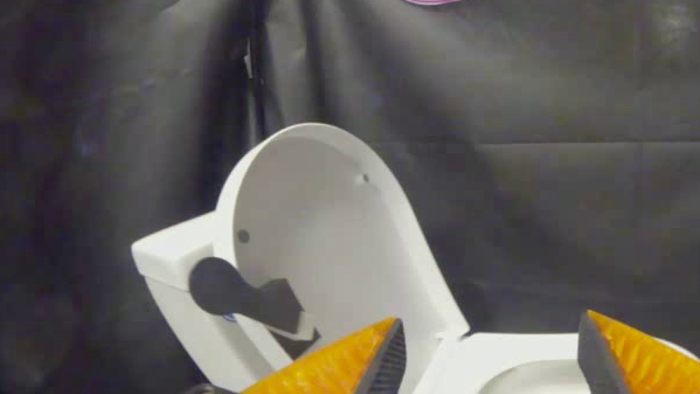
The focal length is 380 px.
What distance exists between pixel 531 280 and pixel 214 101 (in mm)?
781

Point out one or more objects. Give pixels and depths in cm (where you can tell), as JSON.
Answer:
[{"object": "dark flush handle", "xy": [238, 294]}, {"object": "white tank", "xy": [173, 262], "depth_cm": 31.4}]

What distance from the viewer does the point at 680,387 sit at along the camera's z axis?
6.4cm

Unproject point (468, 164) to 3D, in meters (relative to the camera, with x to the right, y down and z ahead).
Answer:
(0.236, -0.076, 0.744)

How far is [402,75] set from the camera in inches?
30.30

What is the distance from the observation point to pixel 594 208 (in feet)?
2.04

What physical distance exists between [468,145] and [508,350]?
45.3 centimetres

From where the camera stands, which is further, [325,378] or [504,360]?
[504,360]

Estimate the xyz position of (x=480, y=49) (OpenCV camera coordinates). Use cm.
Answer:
(23.6, -33.1, 66.4)

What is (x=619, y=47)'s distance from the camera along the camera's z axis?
20.16 inches

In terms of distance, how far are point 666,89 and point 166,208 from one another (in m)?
0.94

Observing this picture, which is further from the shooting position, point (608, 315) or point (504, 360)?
point (608, 315)

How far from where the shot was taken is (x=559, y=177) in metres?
0.65

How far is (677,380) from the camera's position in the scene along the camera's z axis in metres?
0.07

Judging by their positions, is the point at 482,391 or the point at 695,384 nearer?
the point at 695,384

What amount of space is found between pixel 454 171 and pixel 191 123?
0.54 meters

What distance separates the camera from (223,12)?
68.9cm

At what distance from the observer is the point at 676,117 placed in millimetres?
486
